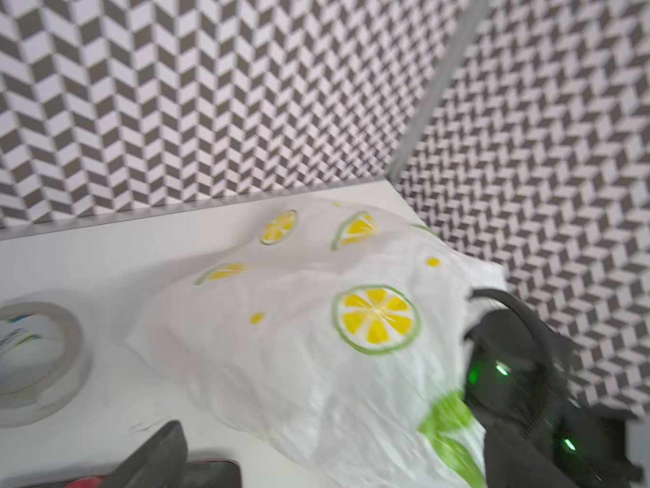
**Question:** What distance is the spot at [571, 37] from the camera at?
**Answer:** 48.5 centimeters.

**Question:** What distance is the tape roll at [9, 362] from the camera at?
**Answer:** 32.9 centimeters.

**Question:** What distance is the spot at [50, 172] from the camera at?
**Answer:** 42.3 centimeters.

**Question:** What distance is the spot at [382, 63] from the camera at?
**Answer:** 60.5 centimeters.

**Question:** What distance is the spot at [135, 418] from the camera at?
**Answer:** 34.0 centimeters.

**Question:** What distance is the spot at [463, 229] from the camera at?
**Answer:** 70.2 centimeters.

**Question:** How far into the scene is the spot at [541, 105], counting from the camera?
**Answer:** 53.4 centimeters.

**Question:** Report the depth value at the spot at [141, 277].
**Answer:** 44.5 centimeters.

